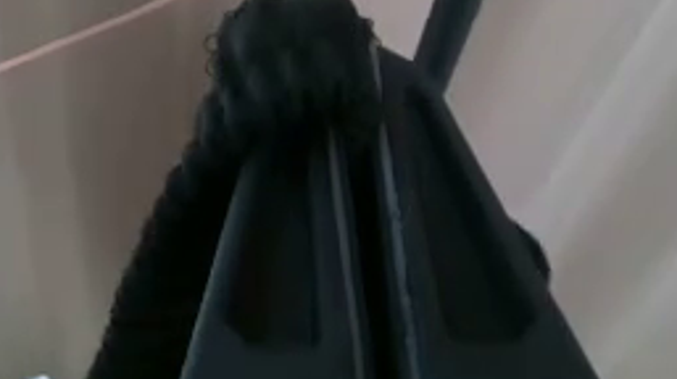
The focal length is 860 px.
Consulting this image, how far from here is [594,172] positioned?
825 mm

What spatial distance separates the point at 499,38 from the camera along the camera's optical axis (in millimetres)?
718

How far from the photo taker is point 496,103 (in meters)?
0.774

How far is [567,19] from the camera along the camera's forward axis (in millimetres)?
684

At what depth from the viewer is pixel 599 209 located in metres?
0.883

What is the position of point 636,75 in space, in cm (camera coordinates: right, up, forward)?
(24.7, 9.7, 72.7)

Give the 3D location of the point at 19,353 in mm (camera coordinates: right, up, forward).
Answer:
(-443, -227, 1179)

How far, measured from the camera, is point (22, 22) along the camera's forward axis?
69.4cm

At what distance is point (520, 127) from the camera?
0.782m

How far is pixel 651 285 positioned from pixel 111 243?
0.584 metres

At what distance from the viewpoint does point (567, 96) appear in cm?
74.3

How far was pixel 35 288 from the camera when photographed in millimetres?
1058

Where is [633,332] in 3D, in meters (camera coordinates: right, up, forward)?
(0.340, -0.164, 1.034)
